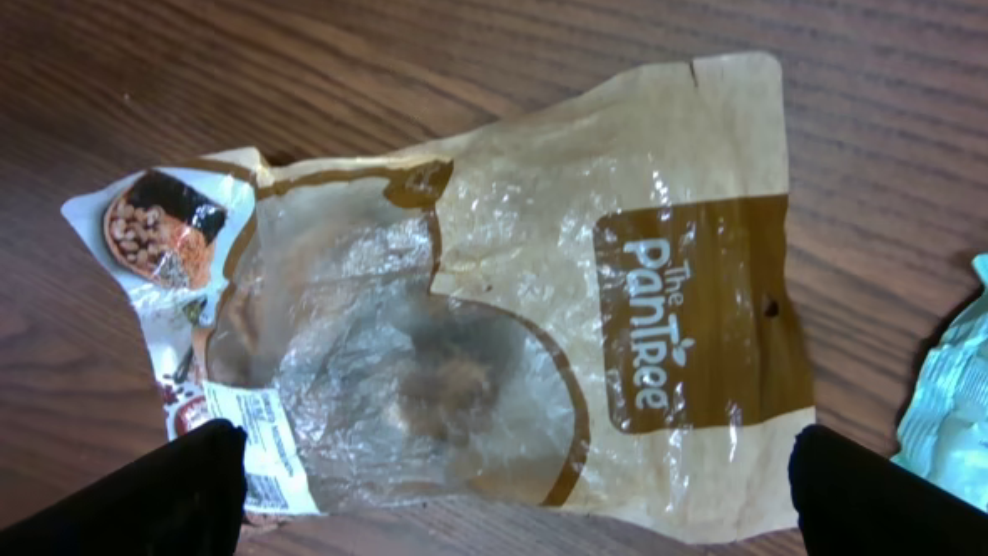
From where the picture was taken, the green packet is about 0.150 metres away.
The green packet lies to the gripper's right.
